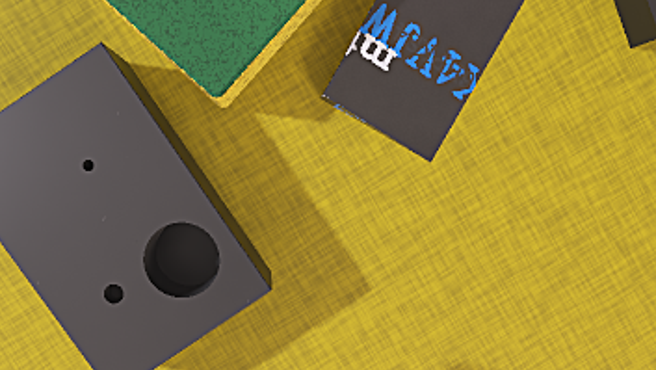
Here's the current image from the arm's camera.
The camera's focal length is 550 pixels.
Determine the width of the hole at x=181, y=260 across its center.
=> about 1 in
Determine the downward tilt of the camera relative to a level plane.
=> about 83 deg
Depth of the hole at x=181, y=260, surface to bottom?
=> about 1 in
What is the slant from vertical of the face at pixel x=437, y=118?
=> about 78 deg
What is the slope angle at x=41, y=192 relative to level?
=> about 0 deg
